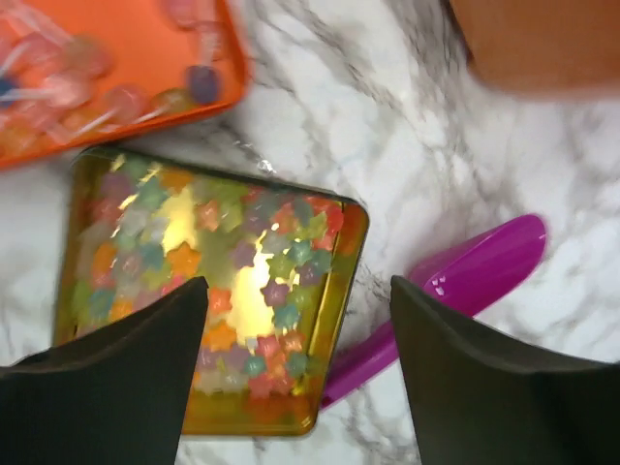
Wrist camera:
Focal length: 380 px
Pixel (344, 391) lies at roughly 29.6 centimeters from the camera.
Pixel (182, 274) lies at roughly 26.0 centimeters from the camera.
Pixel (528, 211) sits 33.8 centimeters from the camera.
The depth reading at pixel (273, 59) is 25.2 centimeters.
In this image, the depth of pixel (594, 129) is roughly 33.4 centimeters.
